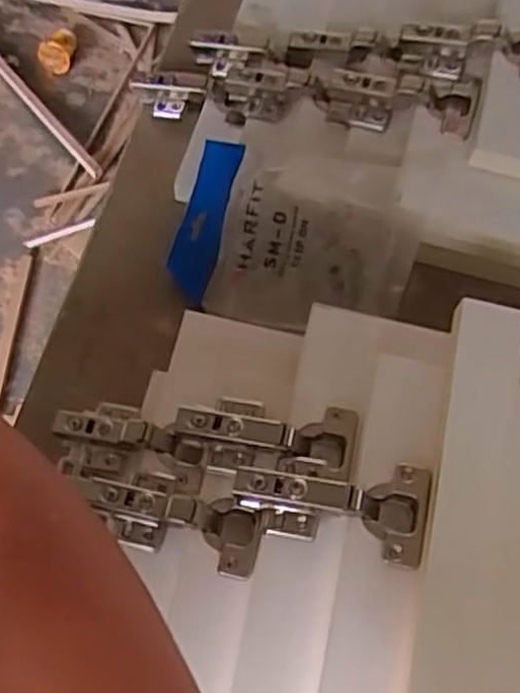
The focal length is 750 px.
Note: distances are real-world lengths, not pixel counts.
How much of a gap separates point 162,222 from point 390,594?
377mm

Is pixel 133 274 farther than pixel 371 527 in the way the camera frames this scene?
Yes

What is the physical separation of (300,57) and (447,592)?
474 millimetres

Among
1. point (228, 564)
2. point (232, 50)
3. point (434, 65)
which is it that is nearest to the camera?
point (228, 564)

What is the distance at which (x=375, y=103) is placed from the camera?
62.1 cm

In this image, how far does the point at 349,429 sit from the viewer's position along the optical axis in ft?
1.559

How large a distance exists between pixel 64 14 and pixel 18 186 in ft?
1.868

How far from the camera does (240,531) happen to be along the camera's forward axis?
18.17 inches

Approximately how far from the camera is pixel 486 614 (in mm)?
447

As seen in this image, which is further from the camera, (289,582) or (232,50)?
(232,50)

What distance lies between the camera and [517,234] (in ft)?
1.837

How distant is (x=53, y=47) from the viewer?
6.013 ft

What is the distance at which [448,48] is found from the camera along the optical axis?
2.042ft

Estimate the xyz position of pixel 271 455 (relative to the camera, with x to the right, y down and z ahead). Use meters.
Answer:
(0.007, 0.069, 0.469)

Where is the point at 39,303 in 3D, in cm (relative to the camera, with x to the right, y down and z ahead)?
(-46.3, -8.9, 155.5)

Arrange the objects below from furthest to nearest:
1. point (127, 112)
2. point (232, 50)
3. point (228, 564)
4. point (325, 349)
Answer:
1. point (127, 112)
2. point (232, 50)
3. point (325, 349)
4. point (228, 564)

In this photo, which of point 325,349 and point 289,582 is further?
point 325,349

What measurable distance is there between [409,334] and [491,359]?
0.055 meters

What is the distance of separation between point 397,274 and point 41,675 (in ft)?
1.320

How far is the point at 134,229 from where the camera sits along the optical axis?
2.121ft

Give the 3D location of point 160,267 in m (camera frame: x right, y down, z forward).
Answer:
(-0.084, -0.065, 0.635)

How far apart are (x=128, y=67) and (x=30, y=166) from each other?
0.372 metres

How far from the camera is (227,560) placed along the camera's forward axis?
0.448m
